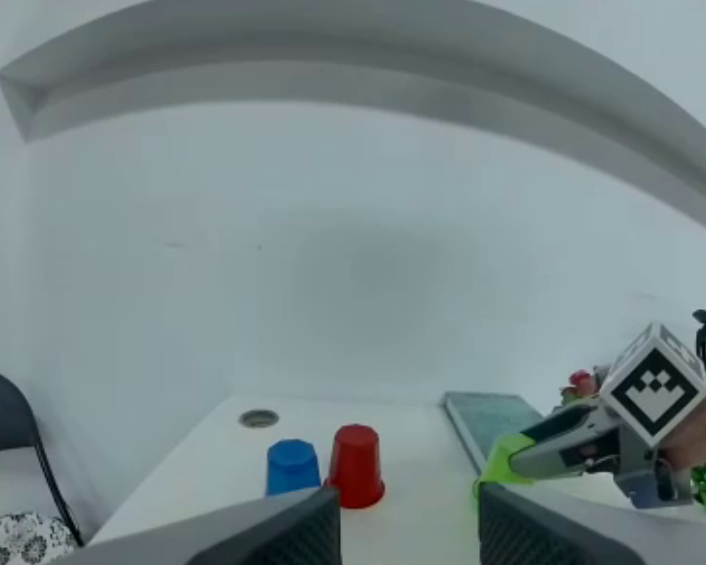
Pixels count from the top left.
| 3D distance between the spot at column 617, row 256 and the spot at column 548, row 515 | 0.751m |
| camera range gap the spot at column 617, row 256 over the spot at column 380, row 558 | 0.331m |
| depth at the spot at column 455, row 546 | 0.198m |
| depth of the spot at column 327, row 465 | 0.343m |
